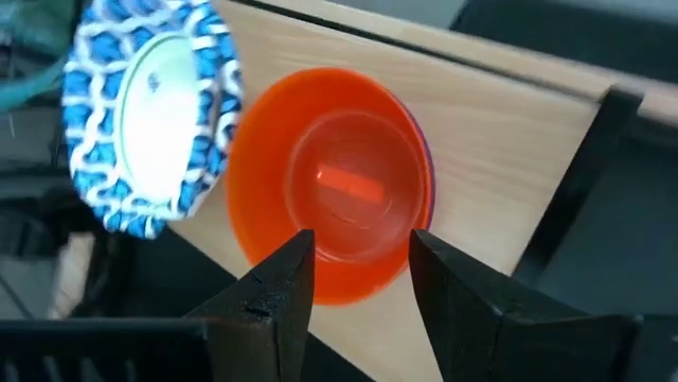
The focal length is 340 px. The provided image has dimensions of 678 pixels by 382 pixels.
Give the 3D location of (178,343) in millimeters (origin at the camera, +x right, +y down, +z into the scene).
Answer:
(-16, 15, 35)

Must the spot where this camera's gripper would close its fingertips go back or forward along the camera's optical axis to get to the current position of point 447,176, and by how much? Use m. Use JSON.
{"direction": "forward", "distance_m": 0.076}

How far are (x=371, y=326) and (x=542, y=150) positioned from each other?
0.14 m

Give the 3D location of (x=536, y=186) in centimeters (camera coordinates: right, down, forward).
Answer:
(9.6, -0.3, 16.5)

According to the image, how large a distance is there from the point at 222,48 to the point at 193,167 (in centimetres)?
7.5

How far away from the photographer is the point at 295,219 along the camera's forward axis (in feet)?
0.73

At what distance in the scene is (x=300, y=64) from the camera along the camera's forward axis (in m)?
0.23

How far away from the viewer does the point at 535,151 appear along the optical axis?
16.5 cm

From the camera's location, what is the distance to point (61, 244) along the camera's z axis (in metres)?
0.47

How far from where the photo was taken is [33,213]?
1.470ft

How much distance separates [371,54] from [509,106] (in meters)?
0.08

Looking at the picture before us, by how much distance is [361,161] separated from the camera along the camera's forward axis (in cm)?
20.8

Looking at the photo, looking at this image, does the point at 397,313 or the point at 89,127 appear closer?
the point at 397,313

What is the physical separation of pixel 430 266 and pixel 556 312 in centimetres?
3.3

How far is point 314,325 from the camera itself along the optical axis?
232mm

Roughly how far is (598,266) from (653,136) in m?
0.11

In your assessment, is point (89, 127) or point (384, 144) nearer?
point (384, 144)

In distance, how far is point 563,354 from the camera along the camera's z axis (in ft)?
0.15

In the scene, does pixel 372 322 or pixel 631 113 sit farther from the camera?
pixel 372 322

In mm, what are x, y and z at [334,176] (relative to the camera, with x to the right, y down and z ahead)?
(-2, -9, 216)

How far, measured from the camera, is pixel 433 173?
18.8 cm

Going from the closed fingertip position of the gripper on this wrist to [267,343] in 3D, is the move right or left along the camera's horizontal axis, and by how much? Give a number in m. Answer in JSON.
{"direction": "left", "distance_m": 0.021}

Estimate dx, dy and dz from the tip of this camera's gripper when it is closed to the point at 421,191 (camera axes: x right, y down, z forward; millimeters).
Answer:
(35, -19, 79)

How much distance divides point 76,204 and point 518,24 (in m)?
0.68

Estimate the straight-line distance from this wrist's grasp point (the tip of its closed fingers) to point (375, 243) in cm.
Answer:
9.6

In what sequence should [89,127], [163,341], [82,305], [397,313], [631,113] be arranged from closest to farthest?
[163,341]
[631,113]
[397,313]
[89,127]
[82,305]

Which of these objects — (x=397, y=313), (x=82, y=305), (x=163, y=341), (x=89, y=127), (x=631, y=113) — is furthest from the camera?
(x=82, y=305)
